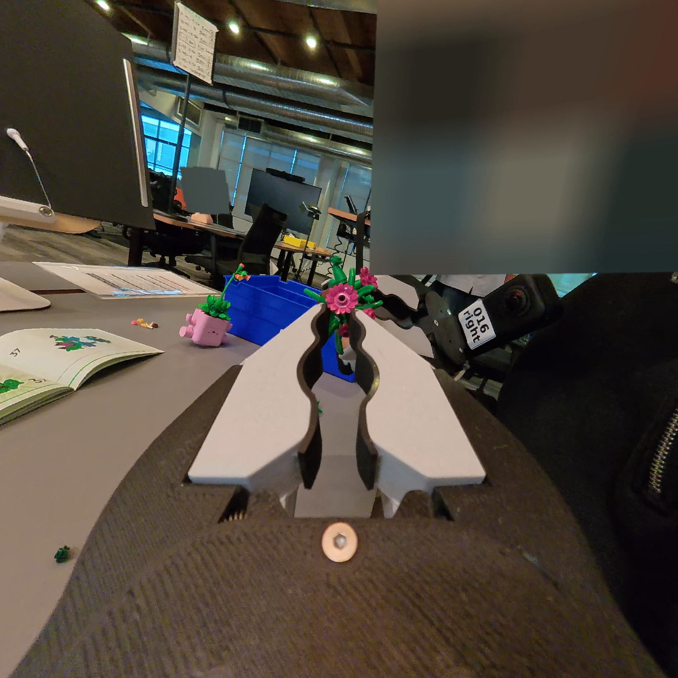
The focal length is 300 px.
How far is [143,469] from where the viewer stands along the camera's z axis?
0.066m

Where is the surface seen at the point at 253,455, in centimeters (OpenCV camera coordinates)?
(-1.9, 2.7, 6.8)

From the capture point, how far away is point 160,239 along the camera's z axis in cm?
252.8

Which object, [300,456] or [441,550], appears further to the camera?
[300,456]

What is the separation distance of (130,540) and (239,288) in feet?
1.645

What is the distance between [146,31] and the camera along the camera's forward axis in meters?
4.967

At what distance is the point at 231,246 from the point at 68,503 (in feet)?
9.102

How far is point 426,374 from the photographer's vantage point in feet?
0.303

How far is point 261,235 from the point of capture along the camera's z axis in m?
2.365

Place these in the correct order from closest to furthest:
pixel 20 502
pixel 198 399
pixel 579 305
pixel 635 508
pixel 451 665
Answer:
pixel 451 665 < pixel 198 399 < pixel 635 508 < pixel 20 502 < pixel 579 305

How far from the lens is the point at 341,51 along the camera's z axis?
3.965 m

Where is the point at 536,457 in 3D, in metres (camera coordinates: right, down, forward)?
(0.154, 0.092, 0.228)

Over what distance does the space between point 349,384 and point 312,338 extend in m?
0.409

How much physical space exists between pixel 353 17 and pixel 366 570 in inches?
190.82

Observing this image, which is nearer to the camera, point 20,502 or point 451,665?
point 451,665

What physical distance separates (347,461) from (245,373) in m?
0.263

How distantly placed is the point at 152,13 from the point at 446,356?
6.850 m

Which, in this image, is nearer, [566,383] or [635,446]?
[635,446]

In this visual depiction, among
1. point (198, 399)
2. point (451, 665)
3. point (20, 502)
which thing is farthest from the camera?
point (20, 502)

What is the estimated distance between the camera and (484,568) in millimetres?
47

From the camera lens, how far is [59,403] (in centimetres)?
27.9

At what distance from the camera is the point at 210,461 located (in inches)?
2.65

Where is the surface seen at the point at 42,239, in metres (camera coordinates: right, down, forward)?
(-3.140, -1.055, 3.228)
